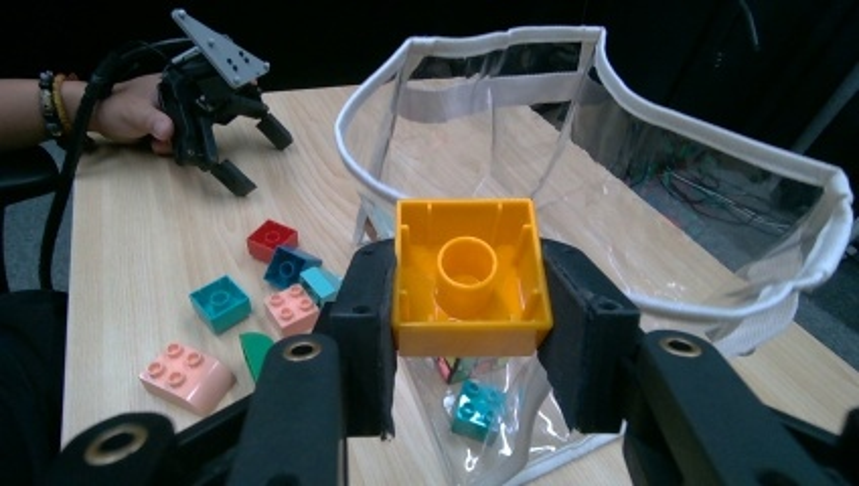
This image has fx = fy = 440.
If I tell you to grab whichever is farther left in the image, which do you take, the hollow orange plastic brick at pixel (473, 308) or the pink block at pixel (187, 377)? Answer: the pink block
Pulled directly away from the camera, would the pink block at pixel (187, 377) lead the way ahead of the hollow orange plastic brick at pixel (473, 308)? Answer: yes
Suppose the right side of the image were blacked out. Would the pink block at pixel (187, 377) be hidden? Answer: no
